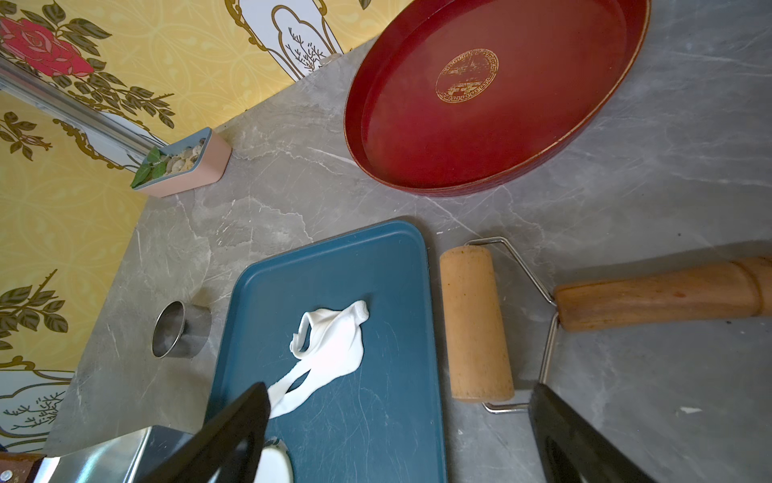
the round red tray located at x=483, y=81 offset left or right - Right: 9.4 cm.
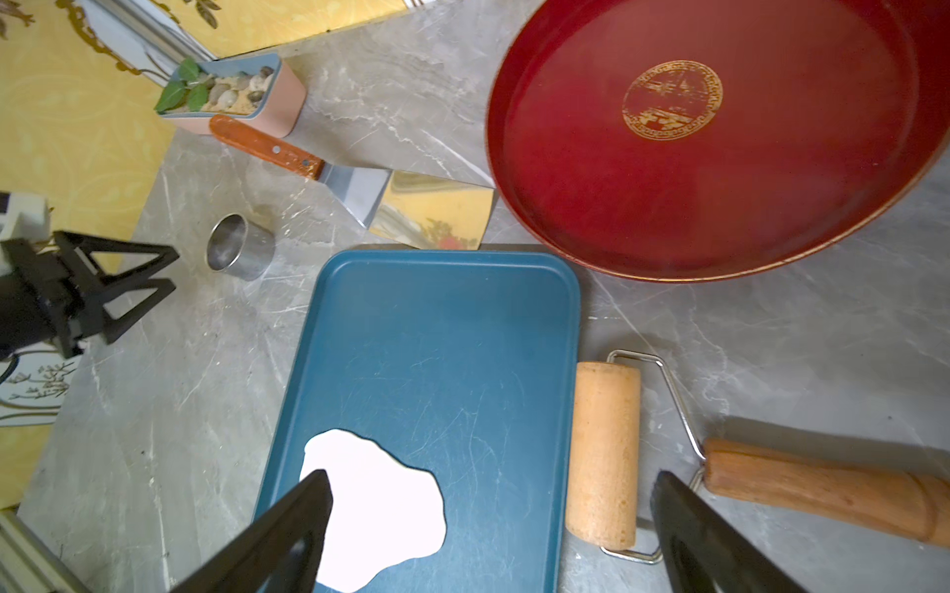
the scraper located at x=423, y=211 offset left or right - Left: 6.4 cm.
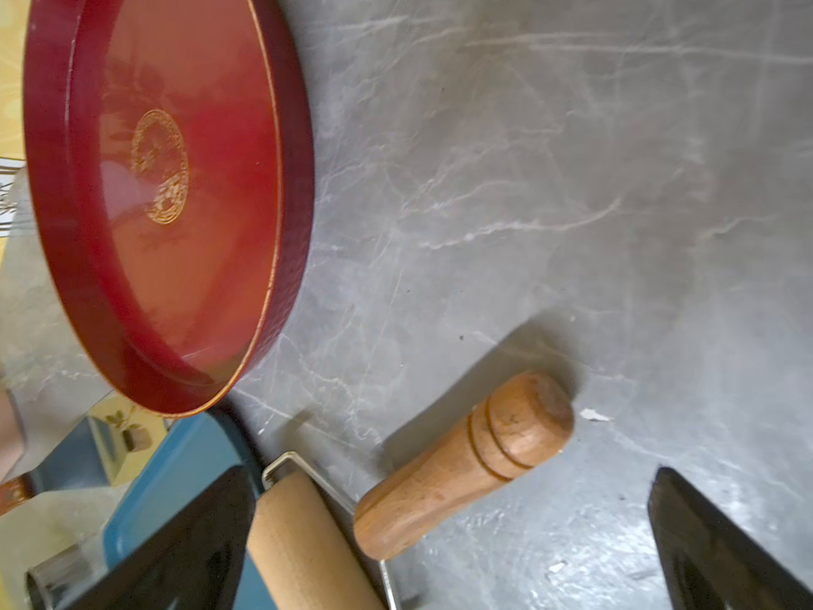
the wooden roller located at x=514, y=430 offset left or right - Right: 2.4 cm.
